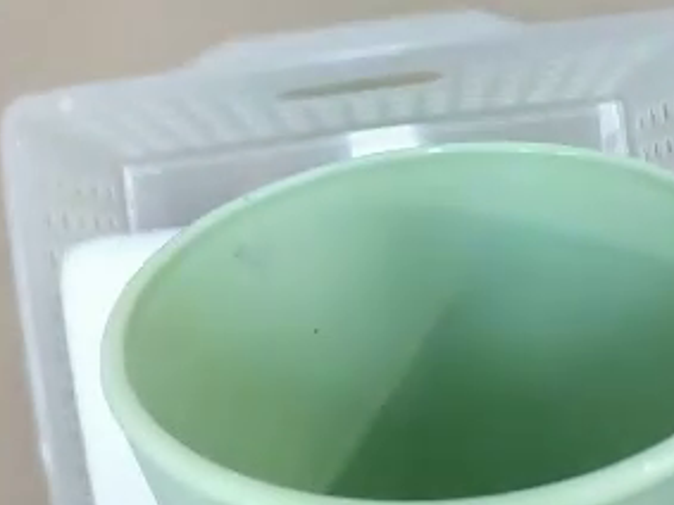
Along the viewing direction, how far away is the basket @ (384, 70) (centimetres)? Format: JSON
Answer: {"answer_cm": 24.2}
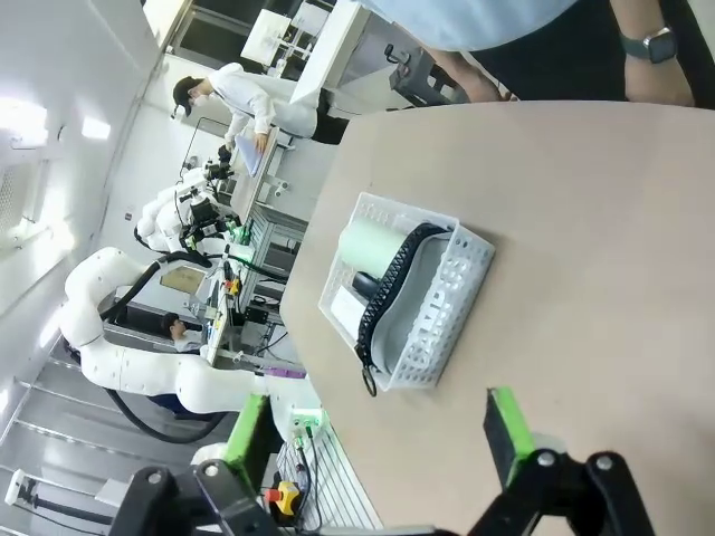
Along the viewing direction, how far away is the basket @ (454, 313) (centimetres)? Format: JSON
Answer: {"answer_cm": 46.0}
